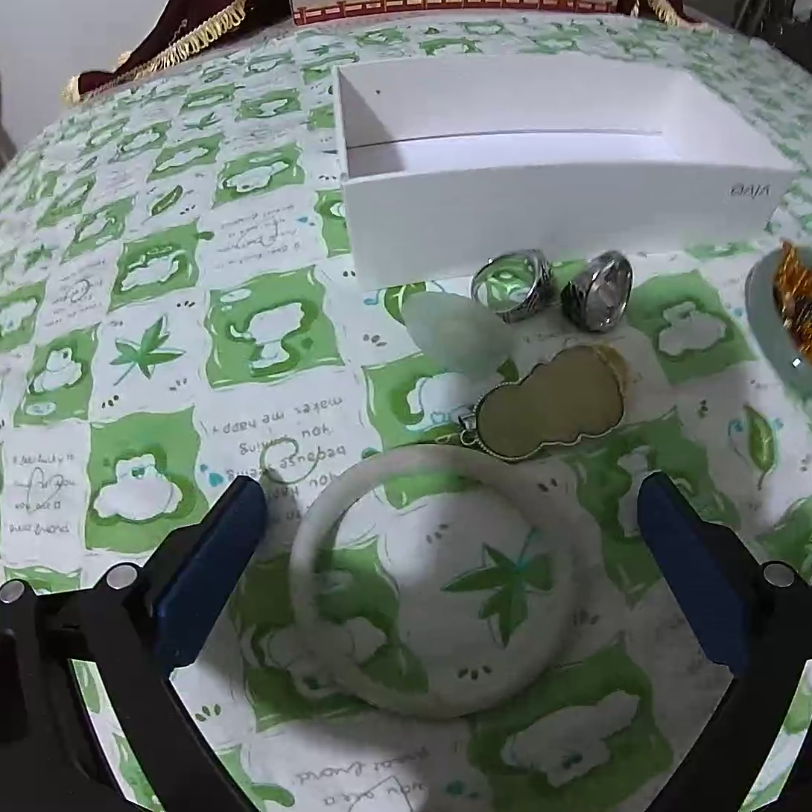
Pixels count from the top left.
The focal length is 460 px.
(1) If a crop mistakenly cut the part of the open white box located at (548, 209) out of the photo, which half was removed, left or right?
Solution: right
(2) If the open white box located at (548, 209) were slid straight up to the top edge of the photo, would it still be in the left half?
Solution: no
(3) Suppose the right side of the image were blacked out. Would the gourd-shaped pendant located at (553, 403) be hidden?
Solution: yes
